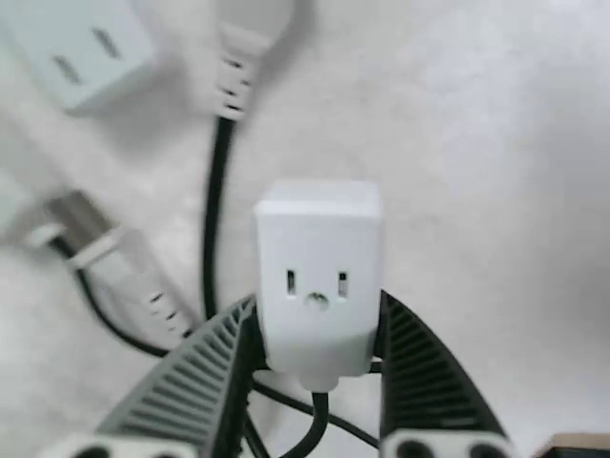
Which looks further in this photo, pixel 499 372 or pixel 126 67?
pixel 499 372

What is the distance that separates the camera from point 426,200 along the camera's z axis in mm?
125

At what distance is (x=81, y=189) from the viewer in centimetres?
12.4

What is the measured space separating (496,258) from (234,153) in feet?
0.276

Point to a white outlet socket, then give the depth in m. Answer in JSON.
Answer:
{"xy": [318, 278], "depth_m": 0.105}

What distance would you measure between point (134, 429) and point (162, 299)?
0.064 meters

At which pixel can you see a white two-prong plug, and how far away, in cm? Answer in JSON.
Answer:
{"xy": [120, 271], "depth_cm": 13.7}

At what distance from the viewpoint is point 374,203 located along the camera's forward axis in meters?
0.101

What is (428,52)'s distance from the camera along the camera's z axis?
10.7cm

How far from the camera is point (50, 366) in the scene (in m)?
0.157

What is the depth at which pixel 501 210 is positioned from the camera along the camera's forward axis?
126 millimetres

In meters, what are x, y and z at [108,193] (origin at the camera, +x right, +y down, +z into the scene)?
(-0.054, -0.009, 0.124)

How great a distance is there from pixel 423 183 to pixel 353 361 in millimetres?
52

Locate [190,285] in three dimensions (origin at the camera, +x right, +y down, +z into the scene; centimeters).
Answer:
(-3.4, 2.0, 13.9)

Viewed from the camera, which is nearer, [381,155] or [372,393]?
[381,155]

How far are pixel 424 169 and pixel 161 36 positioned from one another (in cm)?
7.6

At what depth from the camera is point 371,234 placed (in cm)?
9.9

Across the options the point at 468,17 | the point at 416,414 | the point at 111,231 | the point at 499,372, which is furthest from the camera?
the point at 499,372

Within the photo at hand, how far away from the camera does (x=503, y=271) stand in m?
0.134
